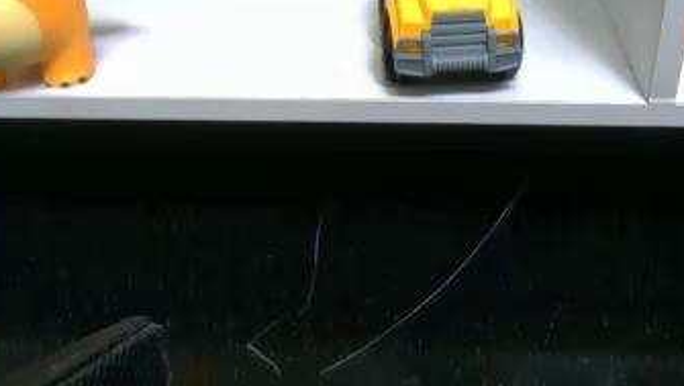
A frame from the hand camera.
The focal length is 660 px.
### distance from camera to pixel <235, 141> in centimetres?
Roughly 46.0cm.

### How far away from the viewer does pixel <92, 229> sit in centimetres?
Roughly 39.6cm.

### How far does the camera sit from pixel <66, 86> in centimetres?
Roughly 33.2cm.

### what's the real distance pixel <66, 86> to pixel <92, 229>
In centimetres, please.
Roughly 9.5cm.

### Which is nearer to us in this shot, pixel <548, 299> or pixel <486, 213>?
Pixel <548, 299>.

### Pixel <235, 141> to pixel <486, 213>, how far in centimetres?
Roughly 18.2cm.

